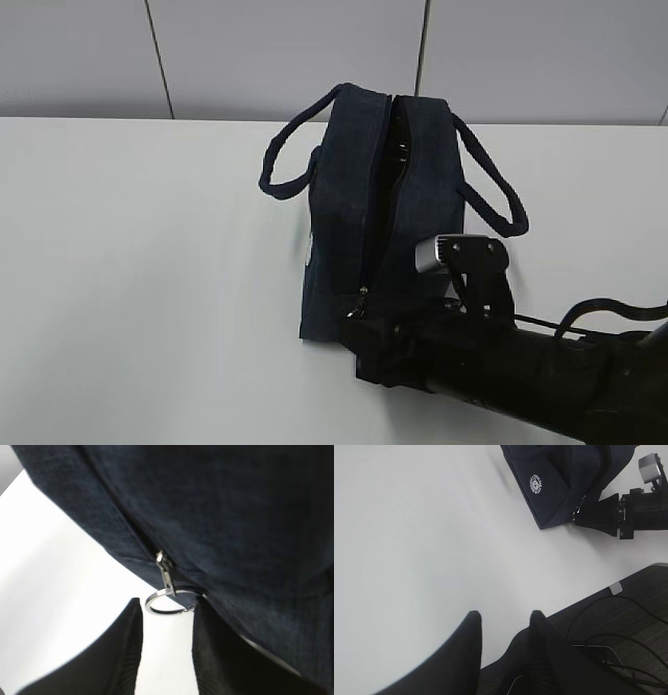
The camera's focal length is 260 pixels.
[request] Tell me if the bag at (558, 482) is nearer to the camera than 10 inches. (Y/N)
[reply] N.
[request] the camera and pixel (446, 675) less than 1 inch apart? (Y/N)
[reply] N.
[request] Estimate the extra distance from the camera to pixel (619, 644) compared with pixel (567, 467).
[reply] 30.7 inches.
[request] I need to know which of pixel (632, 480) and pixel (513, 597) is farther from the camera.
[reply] Pixel (632, 480).
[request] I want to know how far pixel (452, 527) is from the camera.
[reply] 20.6 inches.
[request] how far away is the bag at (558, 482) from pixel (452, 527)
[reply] 8.9 inches.
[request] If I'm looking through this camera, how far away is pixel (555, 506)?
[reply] 18.1 inches.
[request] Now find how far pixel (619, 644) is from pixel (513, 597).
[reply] 36.0 inches.
